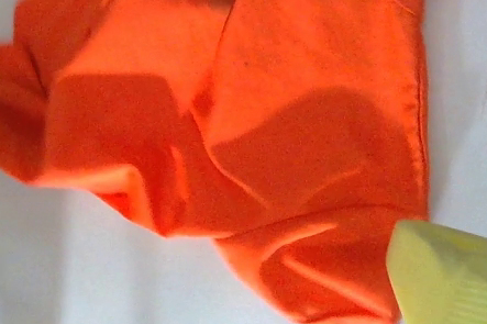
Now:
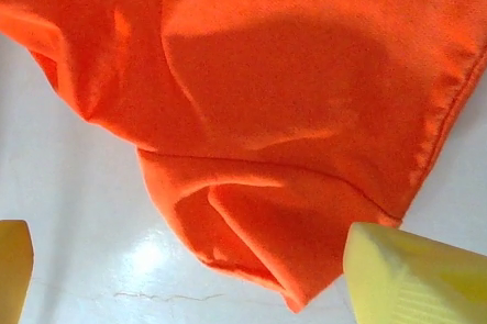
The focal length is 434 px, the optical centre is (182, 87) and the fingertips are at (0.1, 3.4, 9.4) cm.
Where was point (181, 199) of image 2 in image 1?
[263, 265]
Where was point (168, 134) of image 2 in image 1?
[235, 217]
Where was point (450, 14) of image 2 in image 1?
[388, 66]
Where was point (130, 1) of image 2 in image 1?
[175, 134]
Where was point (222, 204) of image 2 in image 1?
[297, 259]
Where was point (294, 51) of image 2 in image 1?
[302, 124]
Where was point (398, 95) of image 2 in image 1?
[383, 127]
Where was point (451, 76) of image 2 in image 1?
[408, 103]
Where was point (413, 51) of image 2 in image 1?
[378, 96]
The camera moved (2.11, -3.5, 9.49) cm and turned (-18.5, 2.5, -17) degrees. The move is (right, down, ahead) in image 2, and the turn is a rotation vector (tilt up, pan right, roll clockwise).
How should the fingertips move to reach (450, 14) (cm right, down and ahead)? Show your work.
Same point in image 1: (388, 66)
Lens distortion: small
With the camera's turn undone = (388, 66) rotated by (18.5, -2.5, 17) degrees = (392, -15)
Disparity in x = 392 - 450 = -58 px
Pixels from centre = 392 - 182 = 210 px
Depth = (focal length · move right - pixels from centre · move ahead) / disparity = (434 · 2.11 - 210 · 9.49) / (-58) = (915.74 - 1992.9) / (-58) = -1077.16 / (-58) = 18.6 cm
Right of the camera = (x - centre x) · depth / focal length = (450 - 182) · 18.6 / 434 = 11.5 cm
Down from the camera = (y - centre y) · depth / focal length = (14 - 87) · 18.6 / 434 = -3.1 cm
From the fingertips = (right, down, depth) - fingertips = (11.5, -3.1, 18.6) - (0.1, 3.4, 9.4) = (11.4, -6.5, 9.2) cm
Between the fingers? no
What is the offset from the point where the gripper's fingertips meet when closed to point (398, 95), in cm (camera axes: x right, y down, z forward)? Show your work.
Same point in image 1: (383, 127)
Lens distortion: small
With the camera's turn undone = (383, 127) rotated by (18.5, -2.5, 17) degrees = (361, 42)
Disparity in y = 42 - 95 = -53 px
Pixels from centre = 42 - 87 = -45 px
Depth = (focal length · move down - pixels from centre · move ahead) / disparity = (434 · (-3.5) - (-45) · 9.49) / (-53) = (-1519 - (-427.05)) / (-53) = -1091.95 / (-53) = 20.6 cm
Right of the camera = (x - centre x) · depth / focal length = (398 - 182) · 20.6 / 434 = 10.3 cm
Down from the camera = (y - centre y) · depth / focal length = (95 - 87) · 20.6 / 434 = 0.4 cm
From the fingertips = (right, down, depth) - fingertips = (10.3, 0.4, 20.6) - (0.1, 3.4, 9.4) = (10.2, -3.0, 11.2) cm
Between the fingers? no
